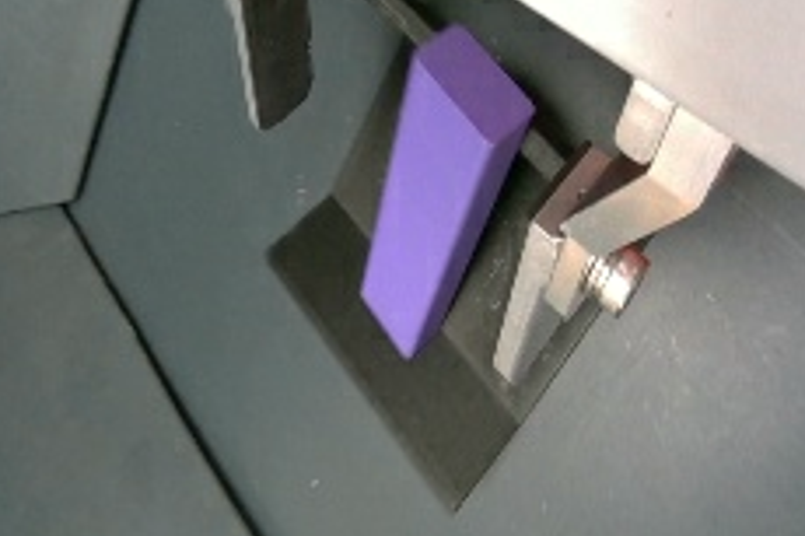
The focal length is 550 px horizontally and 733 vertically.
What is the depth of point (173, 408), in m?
0.340
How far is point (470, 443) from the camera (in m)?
0.222
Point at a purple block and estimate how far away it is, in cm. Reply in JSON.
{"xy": [463, 120], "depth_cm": 15.1}
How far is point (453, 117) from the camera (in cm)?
15.4
